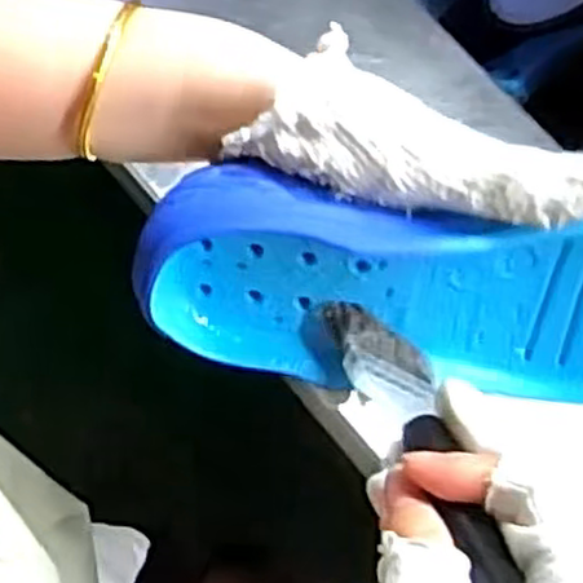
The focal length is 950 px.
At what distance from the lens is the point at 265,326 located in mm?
359

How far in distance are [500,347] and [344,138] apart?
0.353ft

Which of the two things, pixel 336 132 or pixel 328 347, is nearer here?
pixel 336 132

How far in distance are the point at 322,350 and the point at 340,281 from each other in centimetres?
2.9

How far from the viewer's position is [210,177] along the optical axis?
0.326 metres

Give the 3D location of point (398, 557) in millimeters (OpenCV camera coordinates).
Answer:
(30, 74, 268)

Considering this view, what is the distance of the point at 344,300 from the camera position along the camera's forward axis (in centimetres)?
34.8

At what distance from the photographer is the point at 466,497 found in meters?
0.284

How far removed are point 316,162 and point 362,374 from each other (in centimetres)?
7.8

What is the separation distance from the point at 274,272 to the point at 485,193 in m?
0.082

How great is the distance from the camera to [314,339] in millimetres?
356

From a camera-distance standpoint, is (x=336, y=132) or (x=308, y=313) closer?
(x=336, y=132)

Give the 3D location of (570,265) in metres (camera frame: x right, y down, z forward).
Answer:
(0.097, -0.009, 0.331)

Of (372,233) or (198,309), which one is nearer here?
(372,233)

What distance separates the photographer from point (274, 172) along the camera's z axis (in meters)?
0.325

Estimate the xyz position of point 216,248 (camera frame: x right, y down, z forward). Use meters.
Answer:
(-0.027, -0.015, 0.339)

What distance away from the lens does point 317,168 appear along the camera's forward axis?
0.314m

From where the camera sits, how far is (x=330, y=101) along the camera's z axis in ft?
1.011

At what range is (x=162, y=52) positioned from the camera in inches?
12.99

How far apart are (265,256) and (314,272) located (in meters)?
0.019
